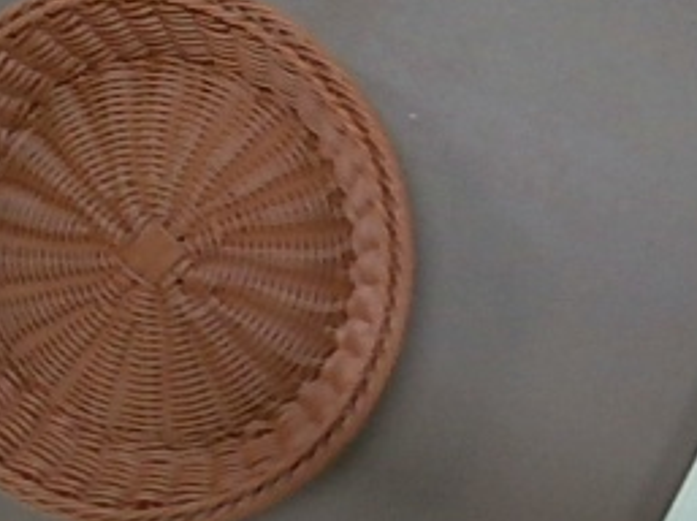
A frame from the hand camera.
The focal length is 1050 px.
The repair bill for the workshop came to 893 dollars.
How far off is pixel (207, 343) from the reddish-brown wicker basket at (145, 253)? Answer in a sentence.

The distance is about 2.4 inches.

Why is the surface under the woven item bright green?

It's actually gray, not green.

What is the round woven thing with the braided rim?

It's a wicker basket.

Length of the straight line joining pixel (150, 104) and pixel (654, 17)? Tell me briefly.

Approximately 11.0 inches.

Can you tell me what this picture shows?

A round, reddish-brown wicker basket sits empty on a plain gray surface, with its left side cut off by the edge of the photo.

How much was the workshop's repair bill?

The repair bill was 893 dollars.

